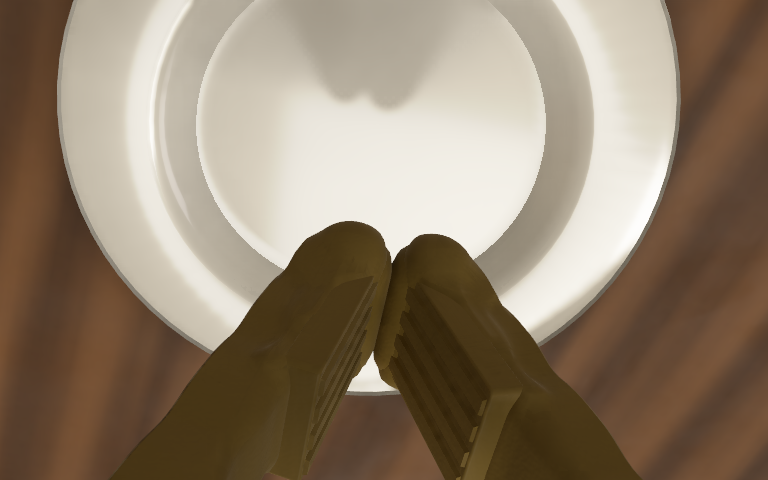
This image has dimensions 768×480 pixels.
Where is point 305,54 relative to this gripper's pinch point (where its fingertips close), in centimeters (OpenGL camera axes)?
(-2.1, 6.0, -5.5)

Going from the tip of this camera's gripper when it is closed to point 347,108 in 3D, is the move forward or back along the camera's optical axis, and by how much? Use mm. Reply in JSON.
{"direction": "forward", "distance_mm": 63}

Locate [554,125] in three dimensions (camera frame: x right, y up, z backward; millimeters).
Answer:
(49, 33, -200)

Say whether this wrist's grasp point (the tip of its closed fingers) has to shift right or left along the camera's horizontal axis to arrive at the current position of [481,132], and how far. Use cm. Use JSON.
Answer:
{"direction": "right", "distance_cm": 2.9}

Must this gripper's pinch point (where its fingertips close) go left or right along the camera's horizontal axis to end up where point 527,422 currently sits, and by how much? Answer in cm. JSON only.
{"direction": "right", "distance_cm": 2.1}

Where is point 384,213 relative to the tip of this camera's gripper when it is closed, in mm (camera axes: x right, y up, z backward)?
(1, 18, -79)

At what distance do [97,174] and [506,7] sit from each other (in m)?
0.12

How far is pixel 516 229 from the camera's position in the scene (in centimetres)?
21.6

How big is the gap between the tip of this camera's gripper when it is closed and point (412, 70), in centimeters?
8.2

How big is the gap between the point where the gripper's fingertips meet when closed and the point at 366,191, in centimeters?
7.9

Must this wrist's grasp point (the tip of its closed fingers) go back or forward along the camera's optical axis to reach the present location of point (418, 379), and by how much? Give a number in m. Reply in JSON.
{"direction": "back", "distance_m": 0.019}

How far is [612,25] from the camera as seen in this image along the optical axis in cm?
18.1

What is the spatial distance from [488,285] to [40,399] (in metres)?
0.20

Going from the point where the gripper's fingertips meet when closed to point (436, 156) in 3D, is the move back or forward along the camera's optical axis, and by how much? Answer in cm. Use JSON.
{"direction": "forward", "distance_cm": 7.0}

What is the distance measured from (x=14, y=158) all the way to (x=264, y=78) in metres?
0.08

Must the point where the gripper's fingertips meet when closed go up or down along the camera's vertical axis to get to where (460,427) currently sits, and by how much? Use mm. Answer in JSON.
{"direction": "down", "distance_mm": 18}

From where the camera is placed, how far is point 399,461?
0.885 ft

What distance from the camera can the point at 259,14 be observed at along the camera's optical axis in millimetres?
185

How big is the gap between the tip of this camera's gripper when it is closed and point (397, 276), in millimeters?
13

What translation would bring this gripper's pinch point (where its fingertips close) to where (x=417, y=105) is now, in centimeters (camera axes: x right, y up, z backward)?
(1.0, 4.8, -6.3)
